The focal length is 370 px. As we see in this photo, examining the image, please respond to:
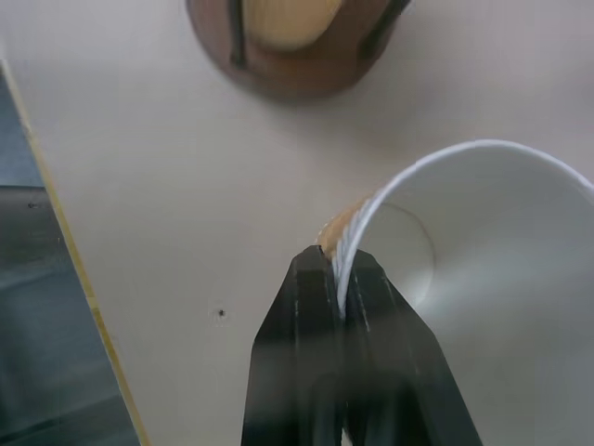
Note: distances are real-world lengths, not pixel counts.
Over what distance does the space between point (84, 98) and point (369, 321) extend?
168mm

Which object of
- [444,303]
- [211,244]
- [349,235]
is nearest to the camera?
[349,235]

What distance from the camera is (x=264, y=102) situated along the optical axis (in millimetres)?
177

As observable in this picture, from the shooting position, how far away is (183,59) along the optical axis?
17.2cm

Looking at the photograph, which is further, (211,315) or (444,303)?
(211,315)

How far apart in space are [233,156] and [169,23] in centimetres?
6.8

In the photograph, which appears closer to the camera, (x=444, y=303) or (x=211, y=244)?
(x=444, y=303)

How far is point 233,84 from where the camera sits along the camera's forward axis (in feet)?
0.577

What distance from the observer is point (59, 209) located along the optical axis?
0.553 ft

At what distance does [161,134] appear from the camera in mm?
172

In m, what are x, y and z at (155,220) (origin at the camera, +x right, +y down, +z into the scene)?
(-0.065, -0.001, 0.174)

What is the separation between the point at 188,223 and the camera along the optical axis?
176 mm

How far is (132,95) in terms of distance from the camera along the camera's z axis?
0.170m

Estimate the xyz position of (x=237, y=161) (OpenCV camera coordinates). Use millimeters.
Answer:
(-26, -30, 177)

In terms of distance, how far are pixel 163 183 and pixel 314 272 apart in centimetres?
12.4

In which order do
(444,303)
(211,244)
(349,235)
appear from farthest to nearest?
(211,244), (444,303), (349,235)

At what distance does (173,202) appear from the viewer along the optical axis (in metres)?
0.175

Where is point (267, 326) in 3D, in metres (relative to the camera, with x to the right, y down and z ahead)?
(-0.004, 0.018, 0.065)

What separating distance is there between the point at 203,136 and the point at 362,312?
0.136 metres

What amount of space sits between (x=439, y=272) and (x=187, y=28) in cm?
15.7

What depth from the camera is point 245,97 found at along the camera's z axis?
0.580 ft

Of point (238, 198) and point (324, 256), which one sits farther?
point (238, 198)
